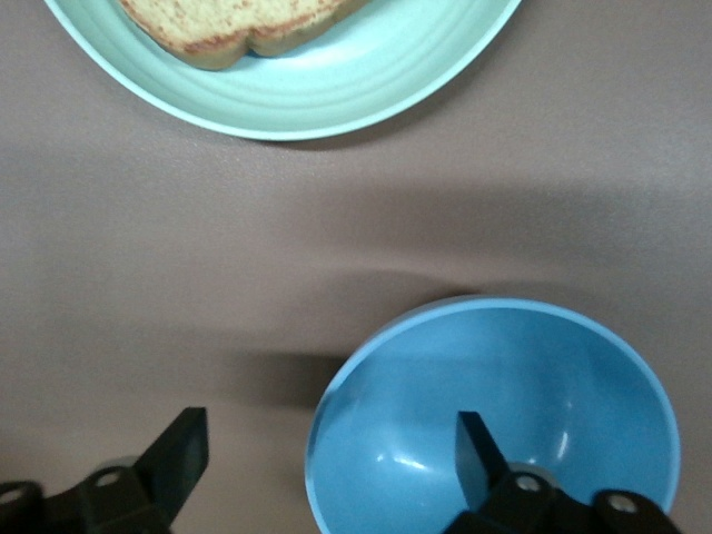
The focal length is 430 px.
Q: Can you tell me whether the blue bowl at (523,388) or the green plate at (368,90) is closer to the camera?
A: The green plate.
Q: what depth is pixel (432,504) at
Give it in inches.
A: ~7.9 in.
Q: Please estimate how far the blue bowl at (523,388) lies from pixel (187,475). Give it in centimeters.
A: ~14.7 cm.
